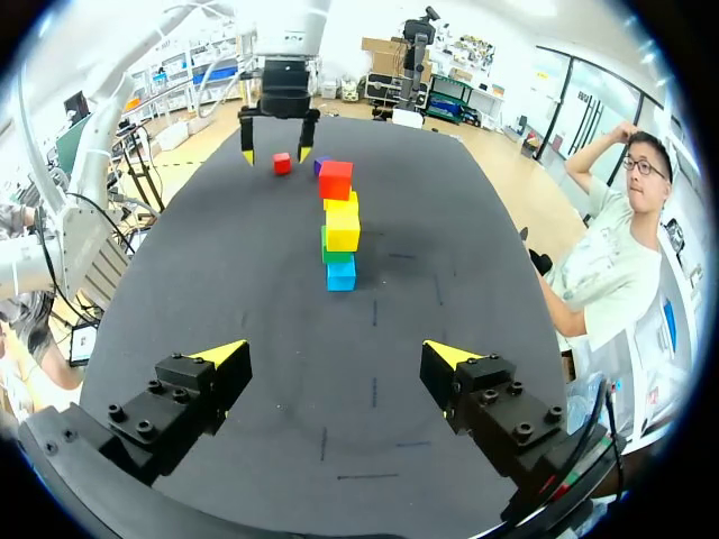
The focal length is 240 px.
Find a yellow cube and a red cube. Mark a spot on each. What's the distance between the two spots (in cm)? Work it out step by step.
Yellow cube: at (343, 225), depth ≈ 21.5 cm
Red cube: at (335, 174), depth ≈ 21.6 cm
Gap in the image plane ≈ 5.0 cm
Depth gap = 21.6 − 21.5 = 0.1 cm
Straight-line distance = √(gap in the image plane² + depth gap²) = √(5.0² + 0.1²) = 5.0 cm
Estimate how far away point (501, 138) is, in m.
2.888
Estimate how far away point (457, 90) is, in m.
2.761
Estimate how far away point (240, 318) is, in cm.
24.2
